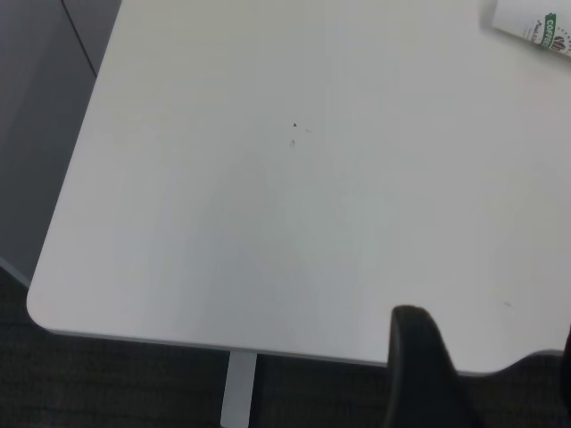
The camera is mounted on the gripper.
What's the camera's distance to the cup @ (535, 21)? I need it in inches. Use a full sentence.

Measured from the camera, the cup @ (535, 21) is 23.3 in away.

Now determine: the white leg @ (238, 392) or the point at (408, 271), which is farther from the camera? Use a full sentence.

Of the pair the white leg @ (238, 392) and the point at (408, 271), the one farther out is the white leg @ (238, 392).

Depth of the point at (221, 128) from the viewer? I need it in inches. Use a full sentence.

The point at (221, 128) is at a depth of 22.2 in.

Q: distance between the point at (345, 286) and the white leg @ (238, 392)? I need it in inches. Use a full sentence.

The distance of the point at (345, 286) from the white leg @ (238, 392) is about 29.6 in.

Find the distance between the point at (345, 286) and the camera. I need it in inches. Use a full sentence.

The camera sees the point at (345, 286) at a depth of 19.3 in.

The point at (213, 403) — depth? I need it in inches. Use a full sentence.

The scene depth at the point at (213, 403) is 46.2 in.

